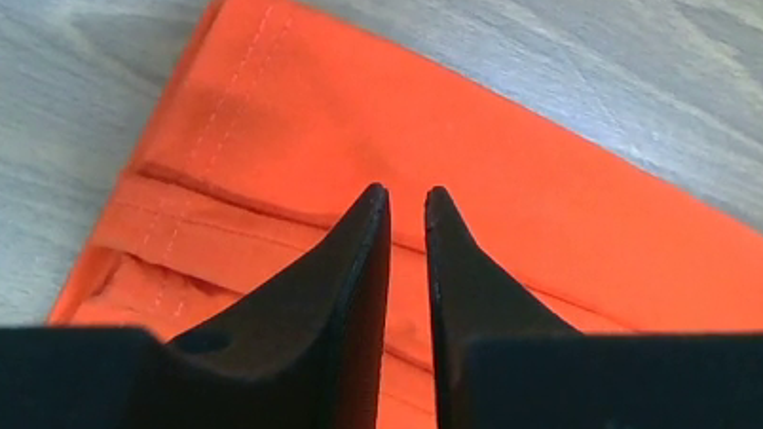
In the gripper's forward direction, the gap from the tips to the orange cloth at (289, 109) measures 49 millimeters.
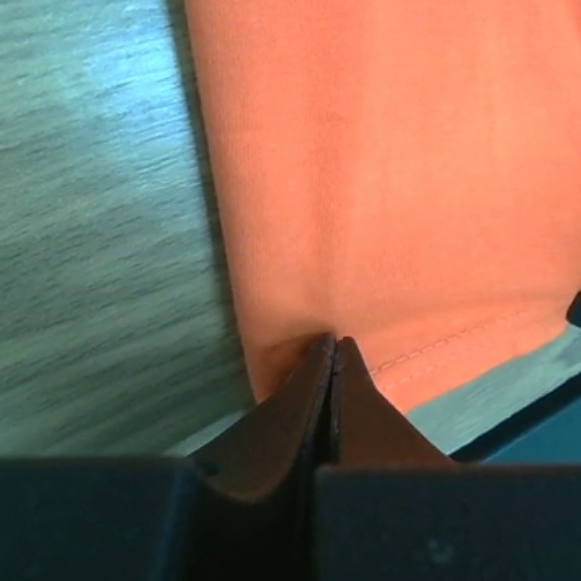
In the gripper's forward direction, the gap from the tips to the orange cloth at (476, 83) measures 38 millimeters.
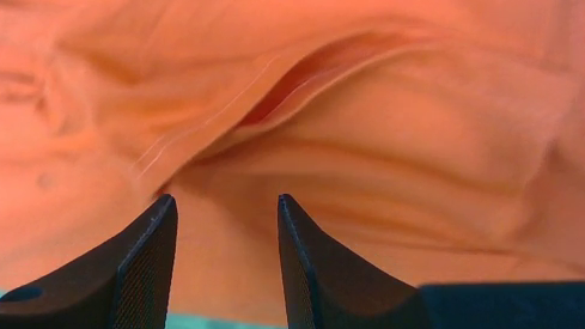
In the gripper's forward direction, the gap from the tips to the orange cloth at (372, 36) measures 42 millimeters.
